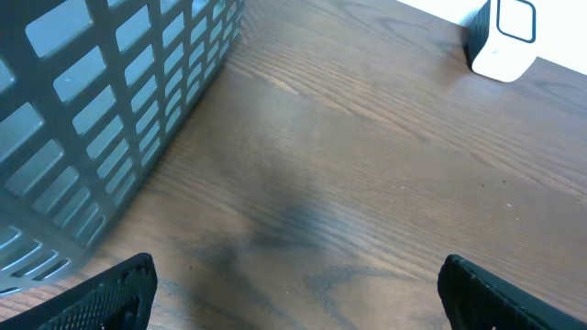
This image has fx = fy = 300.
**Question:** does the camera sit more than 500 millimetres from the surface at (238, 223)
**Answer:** No.

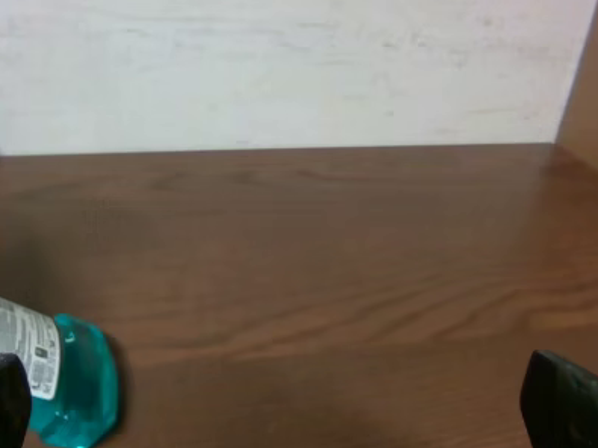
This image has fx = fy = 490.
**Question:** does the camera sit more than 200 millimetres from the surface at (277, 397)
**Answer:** Yes.

